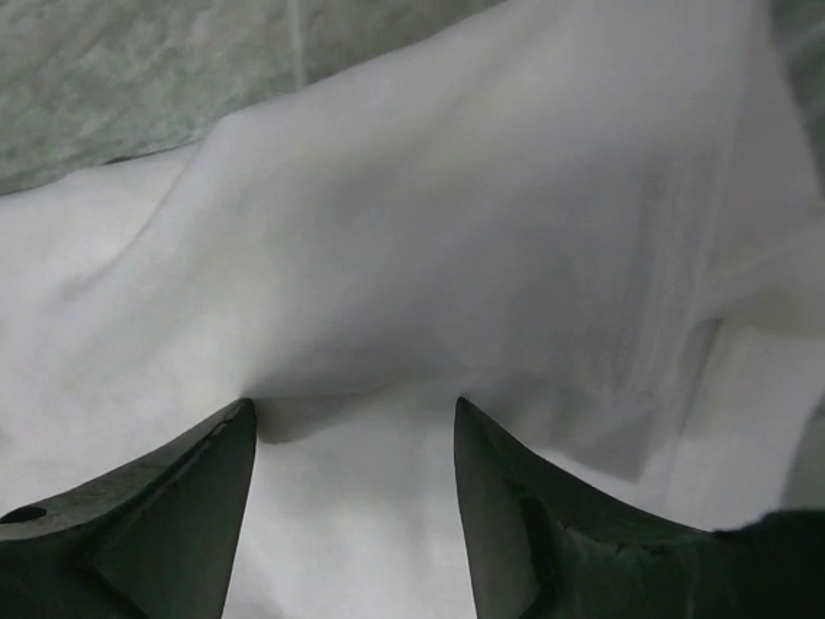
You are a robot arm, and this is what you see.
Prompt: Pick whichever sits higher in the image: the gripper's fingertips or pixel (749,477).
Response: The gripper's fingertips.

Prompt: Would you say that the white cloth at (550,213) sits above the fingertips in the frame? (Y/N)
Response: Y.

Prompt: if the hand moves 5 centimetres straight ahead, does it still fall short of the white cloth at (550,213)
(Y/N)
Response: N.

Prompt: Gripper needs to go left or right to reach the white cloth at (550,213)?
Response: Right.

